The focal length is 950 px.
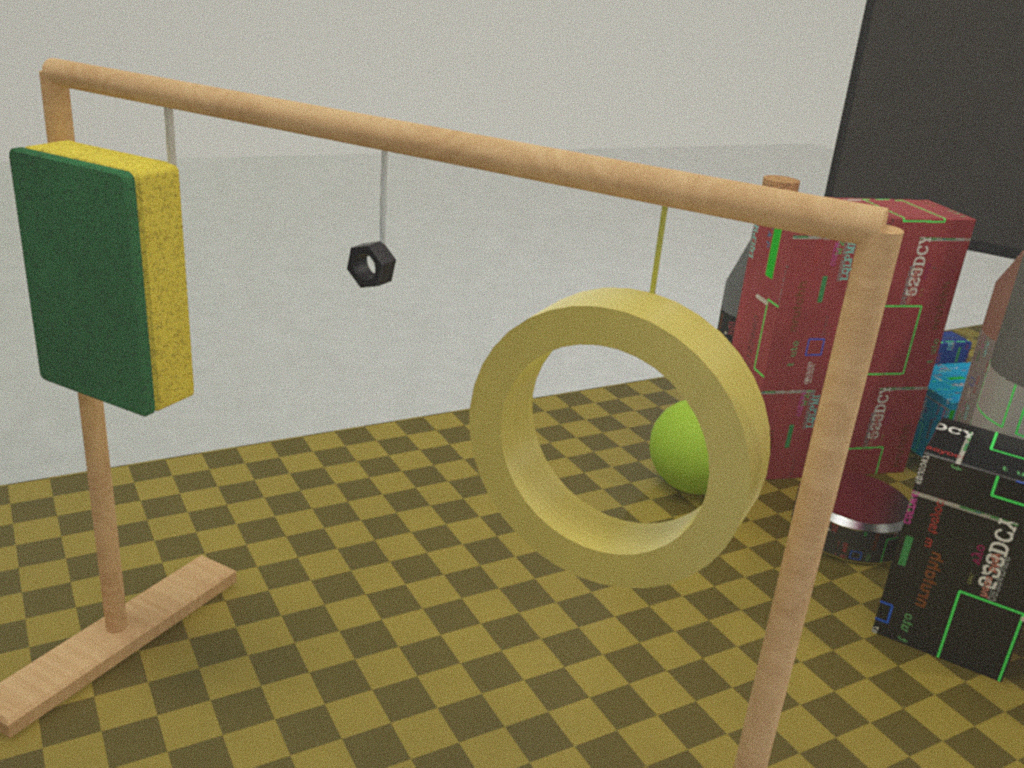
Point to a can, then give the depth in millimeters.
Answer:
(864, 520), 678 millimeters

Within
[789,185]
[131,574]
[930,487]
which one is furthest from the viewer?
[789,185]

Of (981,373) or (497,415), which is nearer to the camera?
(497,415)

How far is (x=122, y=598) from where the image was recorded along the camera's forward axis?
1.765 ft

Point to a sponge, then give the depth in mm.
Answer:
(105,272), 405 mm

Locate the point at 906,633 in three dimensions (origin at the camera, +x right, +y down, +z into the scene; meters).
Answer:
(0.251, 0.159, 0.606)

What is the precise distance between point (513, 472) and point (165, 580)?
341mm

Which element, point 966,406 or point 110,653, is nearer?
point 110,653

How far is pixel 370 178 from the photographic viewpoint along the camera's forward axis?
466.1 cm

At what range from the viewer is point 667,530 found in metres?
0.334

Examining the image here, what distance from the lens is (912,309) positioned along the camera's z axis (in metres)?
0.754

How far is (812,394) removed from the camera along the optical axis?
76.7cm

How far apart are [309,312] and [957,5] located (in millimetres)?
2287

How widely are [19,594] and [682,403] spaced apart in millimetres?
483

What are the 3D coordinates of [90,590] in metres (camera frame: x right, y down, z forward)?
(-0.264, 0.129, 0.594)

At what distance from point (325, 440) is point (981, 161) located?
694mm

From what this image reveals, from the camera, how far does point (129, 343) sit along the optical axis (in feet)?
1.355

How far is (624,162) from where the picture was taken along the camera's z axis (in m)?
0.305

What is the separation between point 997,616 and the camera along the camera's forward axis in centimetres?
57.1
